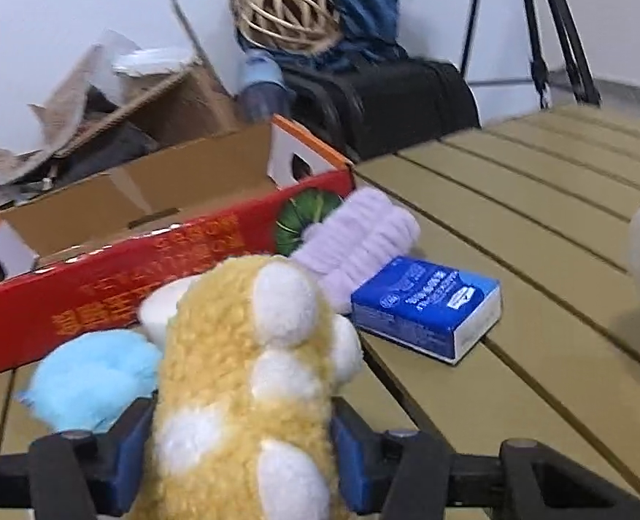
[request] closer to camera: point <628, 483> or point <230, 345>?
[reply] point <230, 345>
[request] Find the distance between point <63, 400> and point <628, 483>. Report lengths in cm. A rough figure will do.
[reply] about 29cm
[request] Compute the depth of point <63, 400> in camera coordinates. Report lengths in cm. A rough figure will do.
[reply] about 27cm
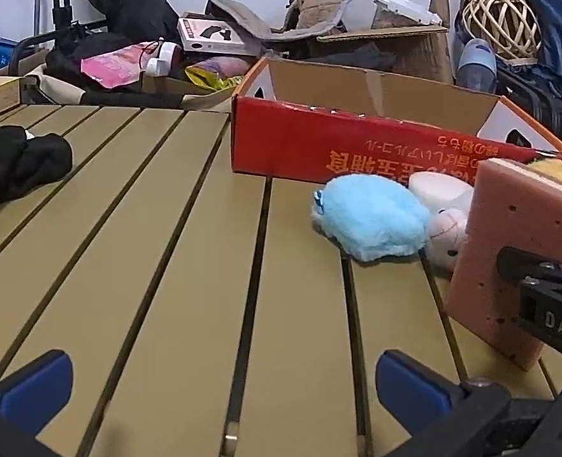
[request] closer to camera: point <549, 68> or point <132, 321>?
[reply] point <132, 321>
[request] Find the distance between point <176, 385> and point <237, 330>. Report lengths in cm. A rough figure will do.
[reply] about 5cm
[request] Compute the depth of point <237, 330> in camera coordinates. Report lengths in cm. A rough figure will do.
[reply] about 26cm
